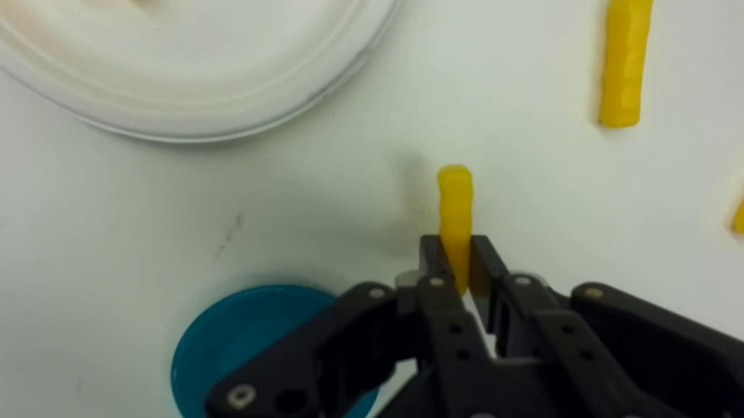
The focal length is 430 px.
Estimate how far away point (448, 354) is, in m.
0.09
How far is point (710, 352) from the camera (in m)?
0.10
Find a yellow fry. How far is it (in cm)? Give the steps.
Position in the image: (456, 203)
Endpoints: (438, 230), (471, 229)
Span in the image = √((471 - 438)² + (230 - 229)²) = 33 px
True span ≈ 1.2 cm
Distance = focal length · true span / span in the image = 430 · 1.2 / 33 = 15.6 cm
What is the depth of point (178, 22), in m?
0.15
